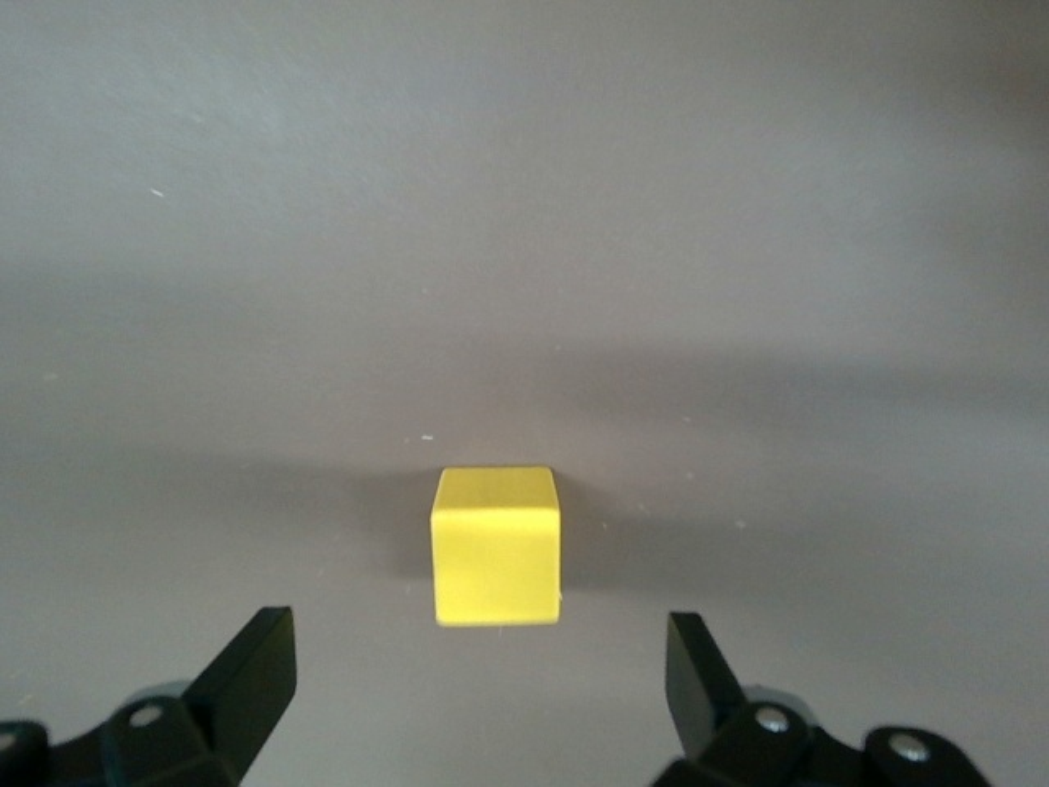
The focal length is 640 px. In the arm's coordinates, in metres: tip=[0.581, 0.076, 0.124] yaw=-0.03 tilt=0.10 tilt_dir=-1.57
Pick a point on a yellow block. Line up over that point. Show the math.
Yellow block: pixel (497, 515)
Spot straight below the gripper: (498, 500)
Offset right in the picture ≈ 0.000 m
Offset up in the picture ≈ -0.003 m
Picture right, in the arm's axes = (cos(yaw), sin(yaw)) = (cos(-0.03), sin(-0.03)) = (1.000, -0.030)
Picture up, in the arm's axes = (-sin(yaw), cos(yaw)) = (0.030, 1.000)
Move = offset right * picture right + offset up * picture up = 0.000 * (1.000, -0.030) + (-0.003) * (0.030, 1.000) = (0.000, -0.003) m
Goal = tip + move = (0.581, 0.076) + (0.000, -0.003) = (0.581, 0.073) m
Distance to move = sqrt(0.000^2 + (-0.003)^2) = 0.003 m
Lined up before moving (within 0.02 m)? 0.003 < 0.02, so yes
